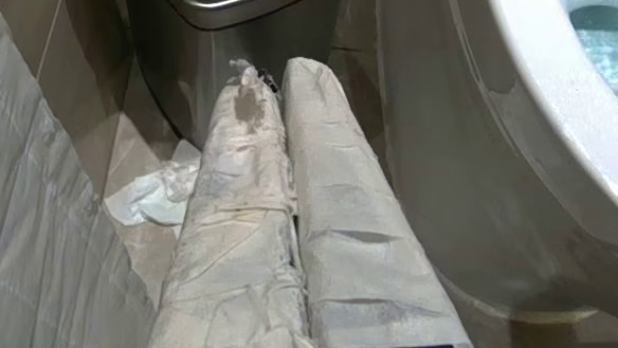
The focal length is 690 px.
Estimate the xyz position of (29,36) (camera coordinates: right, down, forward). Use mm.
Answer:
(-214, -105, 497)

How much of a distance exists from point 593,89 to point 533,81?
0.032 meters

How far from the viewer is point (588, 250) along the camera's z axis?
0.414 m

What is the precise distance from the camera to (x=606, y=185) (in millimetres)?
373

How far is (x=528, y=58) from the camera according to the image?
404 mm

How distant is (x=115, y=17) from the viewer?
747mm

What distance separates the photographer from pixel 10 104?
0.237m

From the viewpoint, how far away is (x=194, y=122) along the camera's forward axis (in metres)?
0.725

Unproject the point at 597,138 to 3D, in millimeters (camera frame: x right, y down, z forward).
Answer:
(150, -20, 385)

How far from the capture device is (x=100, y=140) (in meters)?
0.737

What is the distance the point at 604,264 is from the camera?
41.2cm

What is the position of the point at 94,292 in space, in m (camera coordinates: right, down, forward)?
(-0.114, 0.063, 0.359)

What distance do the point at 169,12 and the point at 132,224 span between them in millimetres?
283

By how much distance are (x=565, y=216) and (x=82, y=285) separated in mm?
271

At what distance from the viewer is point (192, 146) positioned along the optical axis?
0.792 meters

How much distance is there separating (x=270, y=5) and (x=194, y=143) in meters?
0.249
